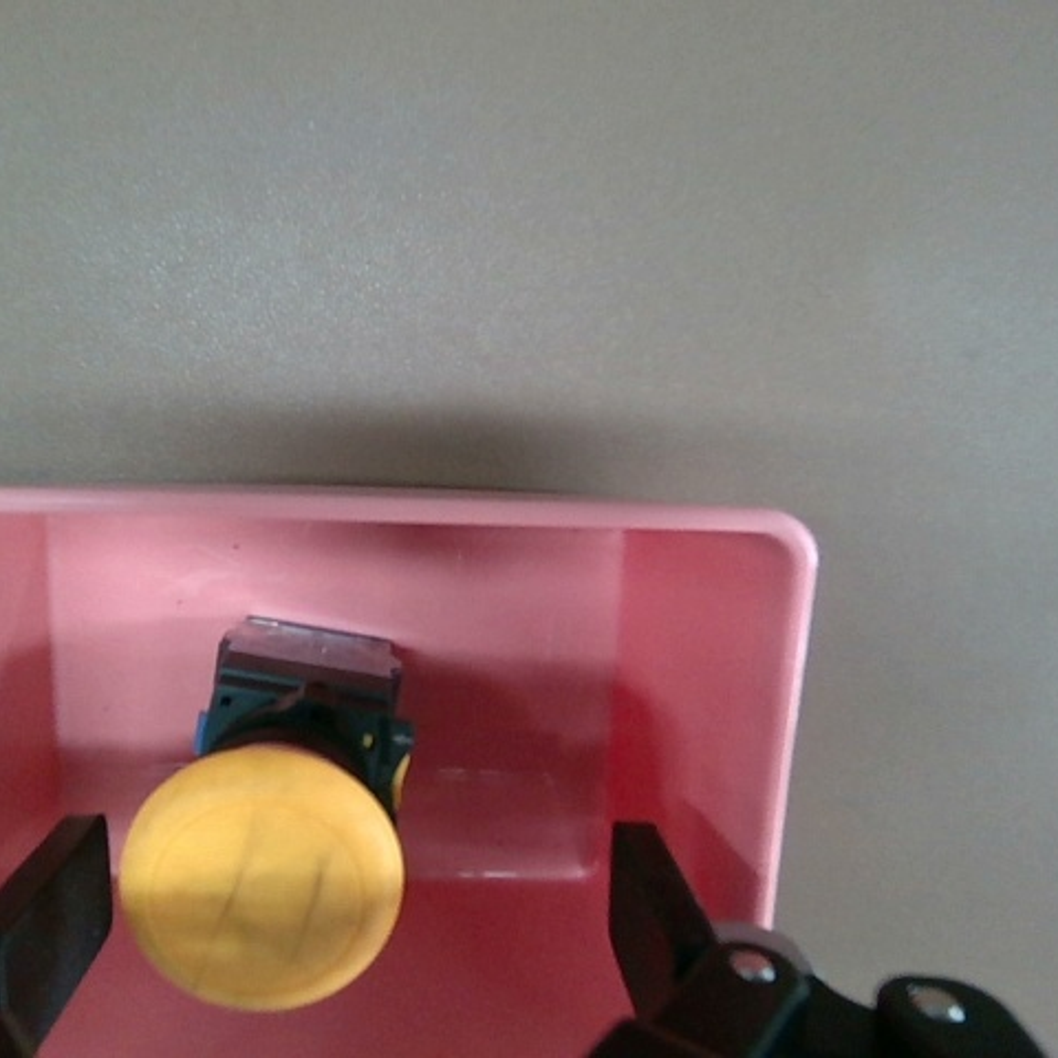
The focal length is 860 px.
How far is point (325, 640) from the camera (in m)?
0.183
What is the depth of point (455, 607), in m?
0.194
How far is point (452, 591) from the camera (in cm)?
19.4
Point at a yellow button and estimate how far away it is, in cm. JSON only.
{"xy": [265, 860], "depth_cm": 11.4}
